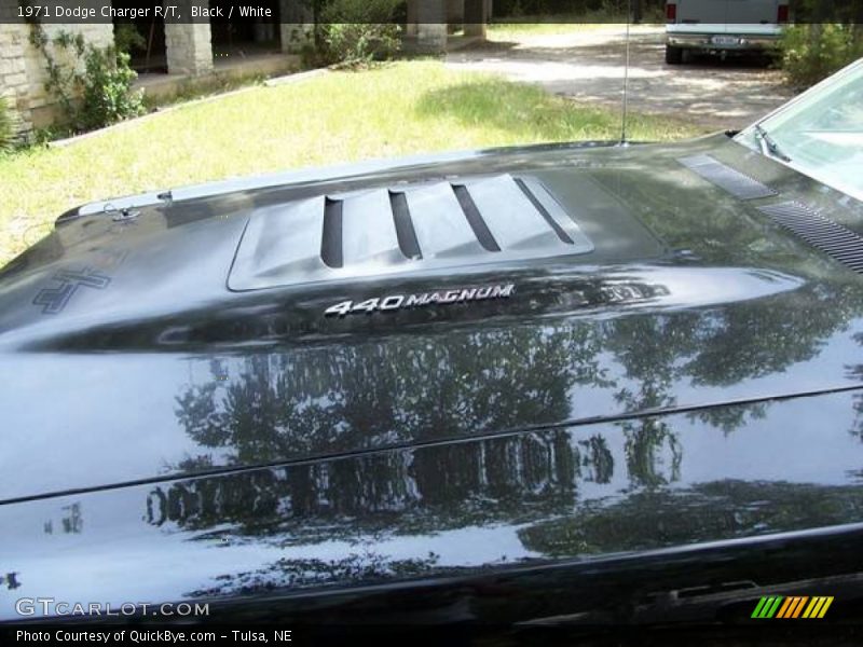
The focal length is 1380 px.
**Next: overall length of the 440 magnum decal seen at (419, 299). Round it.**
0.3 metres.

